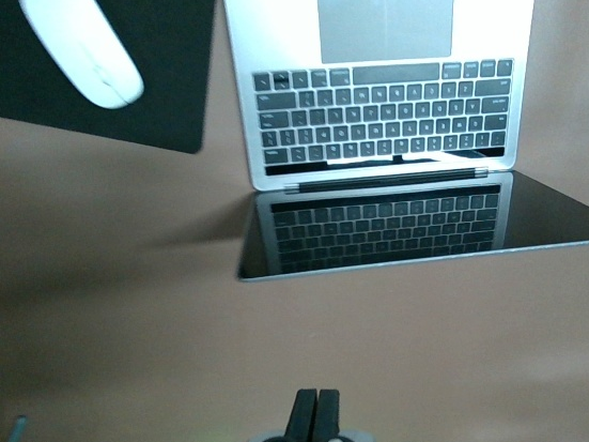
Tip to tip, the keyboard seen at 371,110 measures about 27 cm.
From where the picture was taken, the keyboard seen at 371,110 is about 43 cm away.
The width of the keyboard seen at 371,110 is 9 cm.
